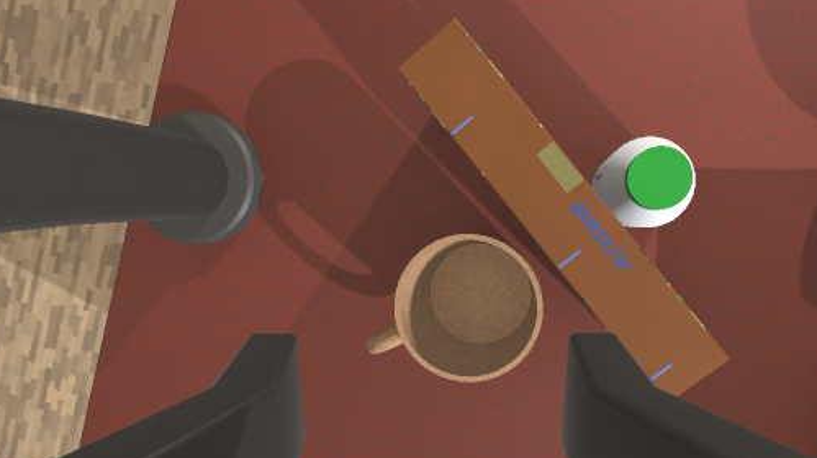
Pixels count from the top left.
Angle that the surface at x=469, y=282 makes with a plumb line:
90°
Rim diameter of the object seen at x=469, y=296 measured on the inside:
7.6cm
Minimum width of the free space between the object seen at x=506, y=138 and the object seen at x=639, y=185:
0.4cm
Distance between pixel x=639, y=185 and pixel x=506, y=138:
6.7cm
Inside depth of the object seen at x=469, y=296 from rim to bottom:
8.7cm
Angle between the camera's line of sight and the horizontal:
80°
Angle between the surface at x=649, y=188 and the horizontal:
0°
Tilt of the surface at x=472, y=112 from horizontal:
0°
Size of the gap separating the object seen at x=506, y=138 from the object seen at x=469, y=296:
1.1cm
